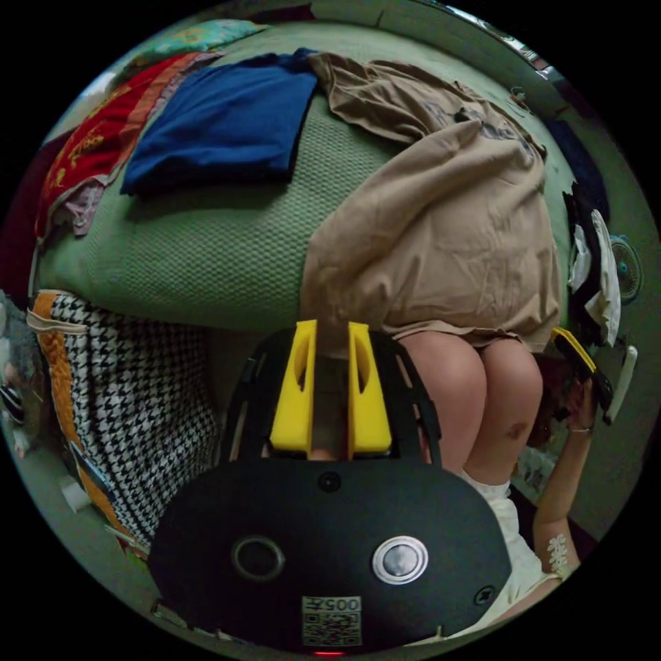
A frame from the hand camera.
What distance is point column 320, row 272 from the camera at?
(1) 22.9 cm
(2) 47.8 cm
1
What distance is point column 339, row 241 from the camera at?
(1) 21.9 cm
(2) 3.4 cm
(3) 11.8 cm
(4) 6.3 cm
1
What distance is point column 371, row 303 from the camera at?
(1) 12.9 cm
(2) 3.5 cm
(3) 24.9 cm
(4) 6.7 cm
3
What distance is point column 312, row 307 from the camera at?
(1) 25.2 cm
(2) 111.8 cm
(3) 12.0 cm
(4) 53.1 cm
1
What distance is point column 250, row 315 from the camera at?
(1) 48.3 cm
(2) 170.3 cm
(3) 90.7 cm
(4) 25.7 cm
4
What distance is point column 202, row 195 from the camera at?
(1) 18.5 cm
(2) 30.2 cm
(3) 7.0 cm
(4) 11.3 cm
1
